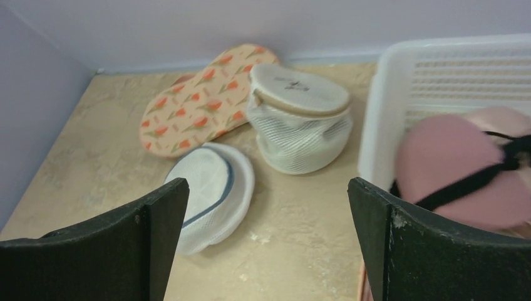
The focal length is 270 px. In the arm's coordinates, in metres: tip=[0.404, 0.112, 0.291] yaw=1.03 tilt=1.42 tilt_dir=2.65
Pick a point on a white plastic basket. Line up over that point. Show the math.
White plastic basket: pixel (441, 75)
Spot straight below the gripper: (334, 257)
Error right in the picture ≈ 0.187 m
Error up in the picture ≈ 0.223 m
Picture right, in the arm's axes = (cos(yaw), sin(yaw)) = (cos(1.03), sin(1.03)) = (0.515, 0.857)
Picture up, in the arm's axes = (-sin(yaw), cos(yaw)) = (-0.857, 0.515)
Move = error right × picture right + error up × picture up = 0.187 × (0.515, 0.857) + 0.223 × (-0.857, 0.515) = (-0.095, 0.275) m
Target = tip + move = (0.404, 0.112) + (-0.095, 0.275) = (0.309, 0.387) m
Length of the move = √((-0.095)² + 0.275²) = 0.291 m
Lined up before moving (within 0.02 m)? 0.291 ≥ 0.02, so no
